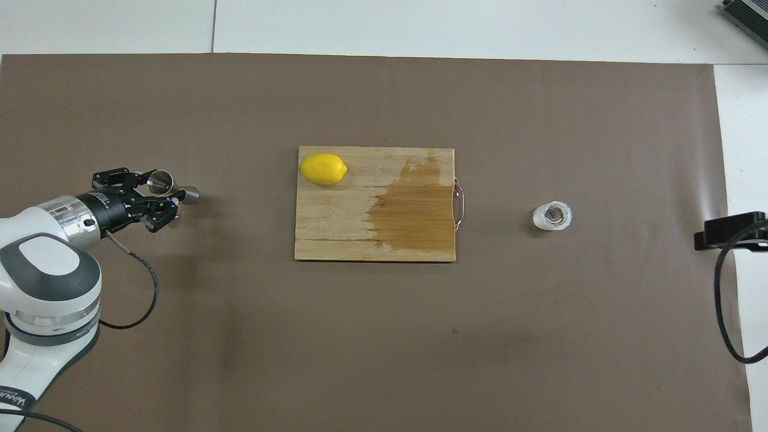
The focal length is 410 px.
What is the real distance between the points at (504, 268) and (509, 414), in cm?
29.3
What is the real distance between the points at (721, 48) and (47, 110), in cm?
152.9
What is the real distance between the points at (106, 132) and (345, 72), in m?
0.538
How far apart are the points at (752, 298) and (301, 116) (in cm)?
103.4
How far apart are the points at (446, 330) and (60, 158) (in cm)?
91.0
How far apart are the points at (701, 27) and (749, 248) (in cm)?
79.2
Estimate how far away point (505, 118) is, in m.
0.922
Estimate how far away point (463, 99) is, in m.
0.924
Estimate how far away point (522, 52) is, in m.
0.940
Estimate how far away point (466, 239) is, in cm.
87.7
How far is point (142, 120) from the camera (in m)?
0.899
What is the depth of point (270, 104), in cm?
91.5
